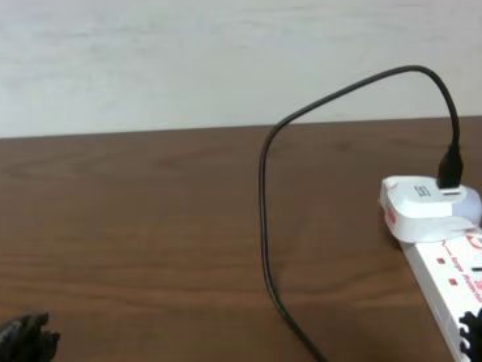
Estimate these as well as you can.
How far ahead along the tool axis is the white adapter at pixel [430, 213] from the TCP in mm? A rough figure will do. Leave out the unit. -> 222
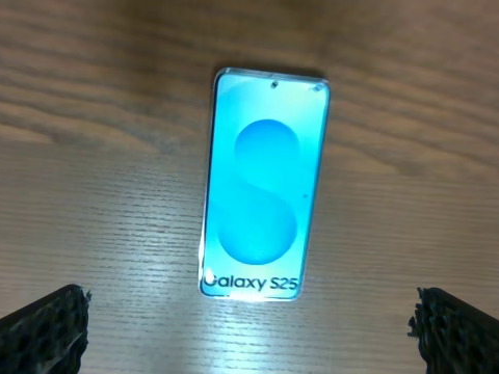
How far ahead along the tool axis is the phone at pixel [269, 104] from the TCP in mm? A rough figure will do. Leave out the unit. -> 130
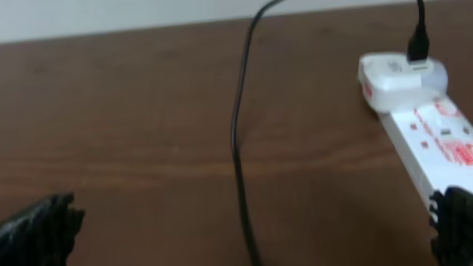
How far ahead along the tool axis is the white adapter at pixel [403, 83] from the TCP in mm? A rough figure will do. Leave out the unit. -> 225
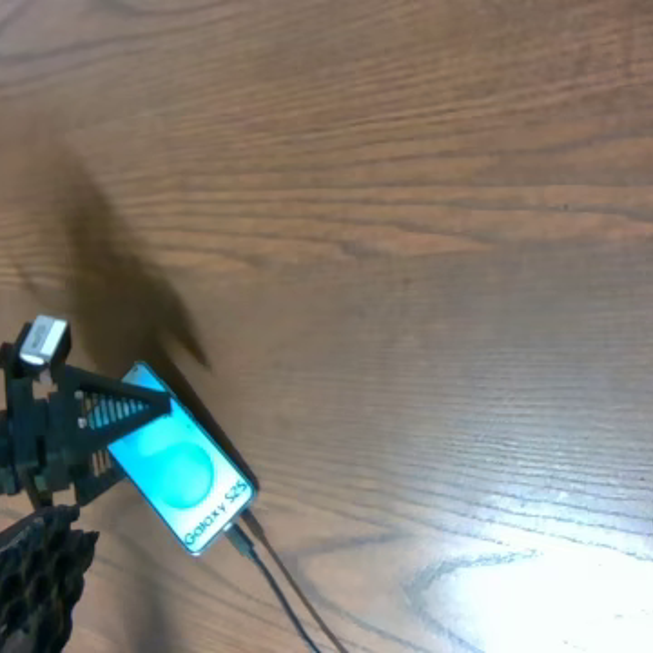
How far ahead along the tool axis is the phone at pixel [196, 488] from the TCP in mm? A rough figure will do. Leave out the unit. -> 268
